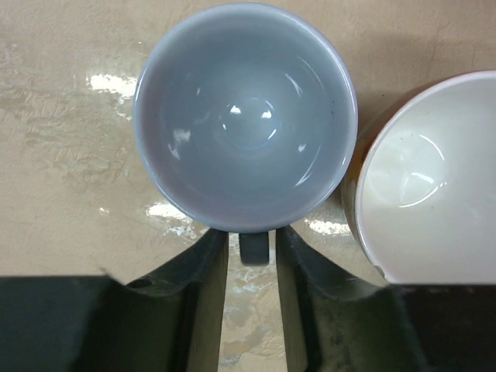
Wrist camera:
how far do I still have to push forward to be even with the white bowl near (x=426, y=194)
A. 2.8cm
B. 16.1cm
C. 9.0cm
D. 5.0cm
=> D. 5.0cm
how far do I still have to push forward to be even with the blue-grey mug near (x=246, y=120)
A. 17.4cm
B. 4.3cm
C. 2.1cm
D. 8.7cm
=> B. 4.3cm
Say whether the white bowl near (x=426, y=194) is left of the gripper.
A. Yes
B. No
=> B. No
